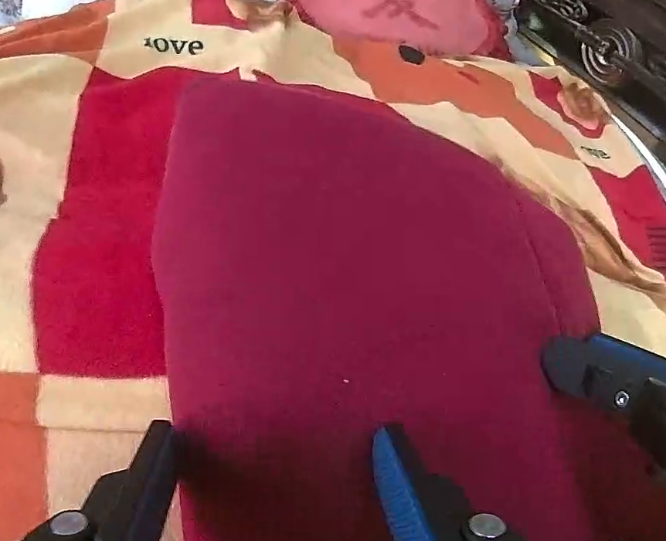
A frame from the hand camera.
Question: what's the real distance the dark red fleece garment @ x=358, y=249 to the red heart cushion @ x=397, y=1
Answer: 67.5 cm or so.

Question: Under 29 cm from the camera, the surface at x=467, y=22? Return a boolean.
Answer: false

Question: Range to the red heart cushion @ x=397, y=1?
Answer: I'd say 66.7 cm.

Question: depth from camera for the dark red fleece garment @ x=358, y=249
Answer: Approximately 14.9 cm.

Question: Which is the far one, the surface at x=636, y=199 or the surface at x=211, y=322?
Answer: The surface at x=636, y=199 is more distant.

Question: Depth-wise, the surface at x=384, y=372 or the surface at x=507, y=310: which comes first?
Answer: The surface at x=384, y=372.

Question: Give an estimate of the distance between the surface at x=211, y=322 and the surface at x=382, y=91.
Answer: Approximately 35.1 cm.

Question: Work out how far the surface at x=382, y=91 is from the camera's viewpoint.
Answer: Its depth is about 41.8 cm.

